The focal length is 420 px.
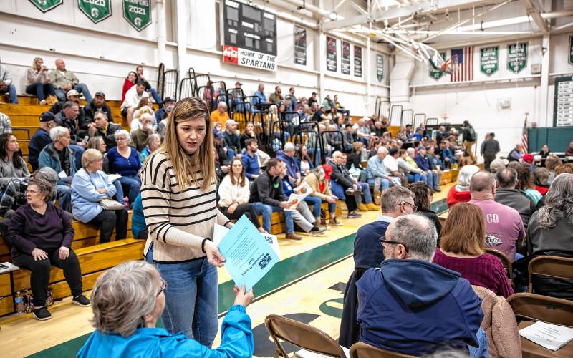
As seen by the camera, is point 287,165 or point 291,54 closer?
point 287,165

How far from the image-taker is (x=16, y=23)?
756 cm

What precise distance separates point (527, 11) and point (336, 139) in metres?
8.59

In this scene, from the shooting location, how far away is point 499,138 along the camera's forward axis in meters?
17.4

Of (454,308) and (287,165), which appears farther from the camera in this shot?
(287,165)

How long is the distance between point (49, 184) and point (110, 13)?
682 cm

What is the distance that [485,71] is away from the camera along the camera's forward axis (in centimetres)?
1748

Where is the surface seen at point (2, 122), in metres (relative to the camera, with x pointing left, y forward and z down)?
(3.58, 5.24, -0.72)

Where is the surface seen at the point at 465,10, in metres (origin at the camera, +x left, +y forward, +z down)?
(-7.60, 17.59, -7.14)

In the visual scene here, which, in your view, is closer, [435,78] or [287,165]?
[287,165]

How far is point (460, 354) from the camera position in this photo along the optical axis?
1.46 meters

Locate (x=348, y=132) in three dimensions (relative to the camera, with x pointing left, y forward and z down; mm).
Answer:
(-1675, 11234, -1249)

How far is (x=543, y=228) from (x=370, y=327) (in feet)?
5.74

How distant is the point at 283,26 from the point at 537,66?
33.8 feet

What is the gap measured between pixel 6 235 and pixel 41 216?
0.41 meters

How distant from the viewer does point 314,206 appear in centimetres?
672

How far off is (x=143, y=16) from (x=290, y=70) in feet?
18.0

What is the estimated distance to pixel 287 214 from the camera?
6.15m

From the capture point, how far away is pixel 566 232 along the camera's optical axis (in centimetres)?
260

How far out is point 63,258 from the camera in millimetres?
3570

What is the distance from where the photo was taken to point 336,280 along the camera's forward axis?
421 centimetres

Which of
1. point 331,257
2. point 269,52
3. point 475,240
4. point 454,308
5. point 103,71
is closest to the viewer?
point 454,308

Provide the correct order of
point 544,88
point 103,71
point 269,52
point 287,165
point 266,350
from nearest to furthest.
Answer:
1. point 266,350
2. point 287,165
3. point 103,71
4. point 269,52
5. point 544,88
